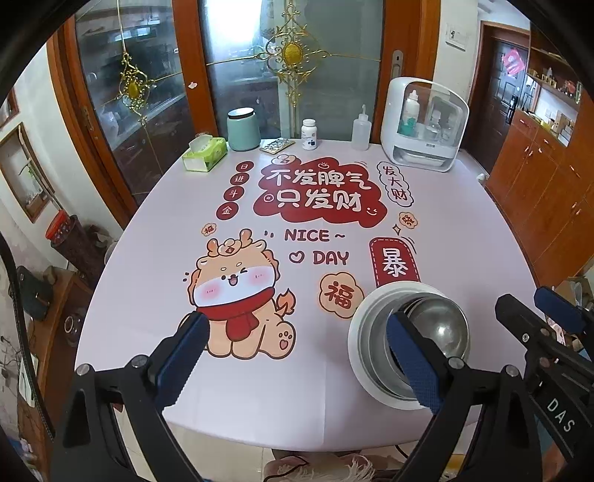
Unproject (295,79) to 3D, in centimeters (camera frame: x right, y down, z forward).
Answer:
(0.0, -58.6, 61.5)

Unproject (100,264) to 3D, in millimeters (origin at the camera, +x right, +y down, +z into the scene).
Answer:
(-1350, 87, 1147)

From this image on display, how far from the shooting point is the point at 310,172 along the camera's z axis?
0.625 metres

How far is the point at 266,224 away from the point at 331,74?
580 mm

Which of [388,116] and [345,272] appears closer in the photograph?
[345,272]

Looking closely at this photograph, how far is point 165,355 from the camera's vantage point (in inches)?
2.81

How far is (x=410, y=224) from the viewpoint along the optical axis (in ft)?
1.633

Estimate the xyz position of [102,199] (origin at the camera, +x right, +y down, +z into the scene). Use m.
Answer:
(-1.176, -0.319, 0.995)

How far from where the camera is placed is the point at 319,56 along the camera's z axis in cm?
54.4

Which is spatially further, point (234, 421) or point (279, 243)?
point (279, 243)

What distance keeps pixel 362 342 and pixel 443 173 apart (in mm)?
667

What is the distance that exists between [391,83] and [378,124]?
19.7cm

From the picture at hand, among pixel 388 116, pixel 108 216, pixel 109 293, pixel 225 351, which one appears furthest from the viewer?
pixel 108 216

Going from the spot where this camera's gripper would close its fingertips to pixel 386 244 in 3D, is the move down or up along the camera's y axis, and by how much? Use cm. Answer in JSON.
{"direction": "up", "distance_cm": 5.1}

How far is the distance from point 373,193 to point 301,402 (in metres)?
0.508

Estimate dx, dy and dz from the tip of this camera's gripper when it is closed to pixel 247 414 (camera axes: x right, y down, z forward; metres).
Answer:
(-0.071, 0.208, 0.142)

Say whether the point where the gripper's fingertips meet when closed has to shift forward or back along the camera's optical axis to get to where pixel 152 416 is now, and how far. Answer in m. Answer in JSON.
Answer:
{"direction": "back", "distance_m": 0.088}

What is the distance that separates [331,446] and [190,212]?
58.6 centimetres

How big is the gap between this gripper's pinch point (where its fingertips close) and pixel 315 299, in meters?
0.267

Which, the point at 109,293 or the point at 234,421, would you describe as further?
the point at 109,293

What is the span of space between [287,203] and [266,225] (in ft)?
0.278

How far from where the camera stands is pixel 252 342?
1.131 ft

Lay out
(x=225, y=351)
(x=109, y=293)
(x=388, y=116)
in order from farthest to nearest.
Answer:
(x=388, y=116)
(x=109, y=293)
(x=225, y=351)

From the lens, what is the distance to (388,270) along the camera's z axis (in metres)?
0.422

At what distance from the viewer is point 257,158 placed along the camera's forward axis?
0.687 m

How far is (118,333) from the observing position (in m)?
0.337

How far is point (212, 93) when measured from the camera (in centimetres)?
65.4
